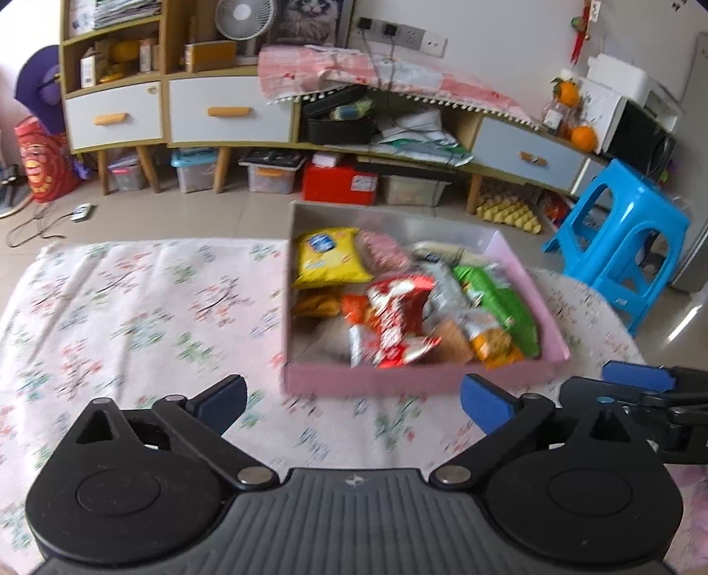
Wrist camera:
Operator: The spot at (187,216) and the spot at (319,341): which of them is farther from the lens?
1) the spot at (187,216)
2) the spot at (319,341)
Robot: 1) the spot at (187,216)
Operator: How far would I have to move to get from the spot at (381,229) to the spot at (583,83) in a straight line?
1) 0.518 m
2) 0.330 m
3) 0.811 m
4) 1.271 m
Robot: 4) 1.271 m
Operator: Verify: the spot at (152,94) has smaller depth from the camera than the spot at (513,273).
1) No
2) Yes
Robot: 1) No
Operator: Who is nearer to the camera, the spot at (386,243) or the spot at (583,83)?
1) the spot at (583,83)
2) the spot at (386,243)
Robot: 2) the spot at (386,243)
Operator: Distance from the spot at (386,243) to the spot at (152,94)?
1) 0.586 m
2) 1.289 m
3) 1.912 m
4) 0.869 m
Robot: 4) 0.869 m
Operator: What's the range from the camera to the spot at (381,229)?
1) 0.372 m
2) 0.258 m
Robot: 1) 0.372 m
